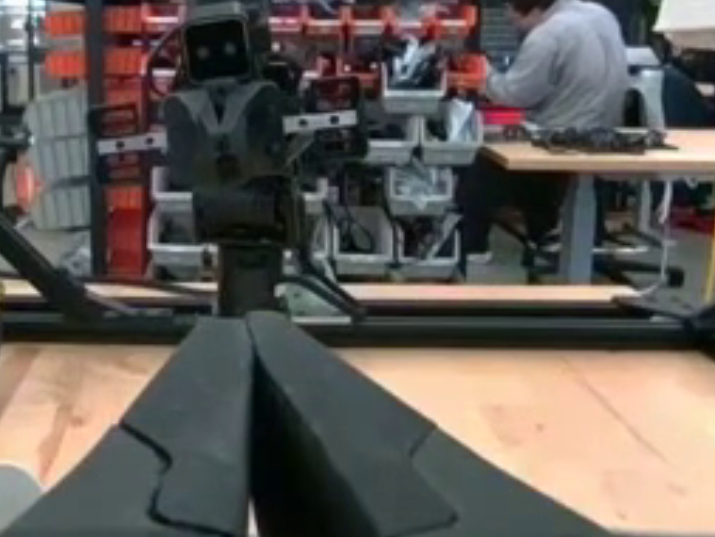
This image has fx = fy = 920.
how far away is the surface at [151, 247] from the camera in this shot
~2.39 metres

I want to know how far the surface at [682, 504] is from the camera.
~0.57 metres

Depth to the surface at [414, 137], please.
~2.28 metres

